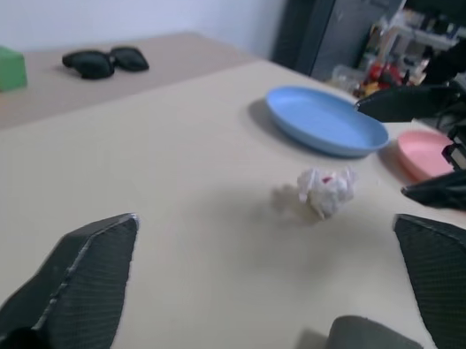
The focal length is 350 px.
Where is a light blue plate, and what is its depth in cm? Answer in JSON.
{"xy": [315, 117], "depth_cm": 55.0}
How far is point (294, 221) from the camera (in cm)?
33.5
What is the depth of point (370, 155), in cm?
49.8
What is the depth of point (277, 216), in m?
0.335
